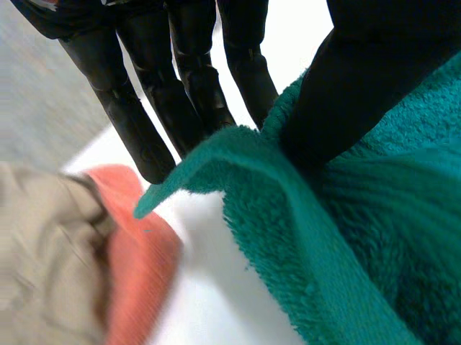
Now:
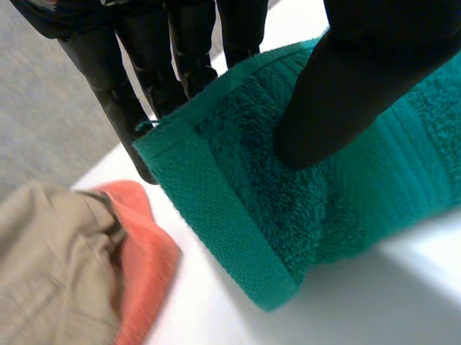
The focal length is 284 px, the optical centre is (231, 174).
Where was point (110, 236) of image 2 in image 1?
[95, 225]
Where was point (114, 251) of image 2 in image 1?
[99, 244]
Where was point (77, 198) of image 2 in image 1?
[55, 183]
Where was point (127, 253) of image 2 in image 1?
[116, 246]
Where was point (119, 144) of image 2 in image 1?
[107, 128]
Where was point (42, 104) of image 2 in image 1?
[18, 82]
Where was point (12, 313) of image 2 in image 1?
out of view
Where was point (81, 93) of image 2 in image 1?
[64, 71]
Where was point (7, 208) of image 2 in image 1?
out of view
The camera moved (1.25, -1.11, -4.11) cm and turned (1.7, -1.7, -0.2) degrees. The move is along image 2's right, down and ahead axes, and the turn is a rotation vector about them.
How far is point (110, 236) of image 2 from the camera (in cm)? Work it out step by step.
In image 1: (95, 225)
Lens distortion: small
With the camera's turn undone = (95, 225) rotated by (-1.7, 1.7, 0.2) degrees = (104, 233)
Shift in x = 104 - 110 = -6 px, too small to triangulate
Depth by eye: about 26.5 cm
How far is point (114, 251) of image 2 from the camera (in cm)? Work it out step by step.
In image 1: (99, 244)
Lens distortion: small
With the camera's turn undone = (99, 244) rotated by (-1.7, 1.7, 0.2) degrees = (108, 252)
Shift in x = 108 - 114 = -6 px, too small to triangulate
Depth by eye: about 25.3 cm
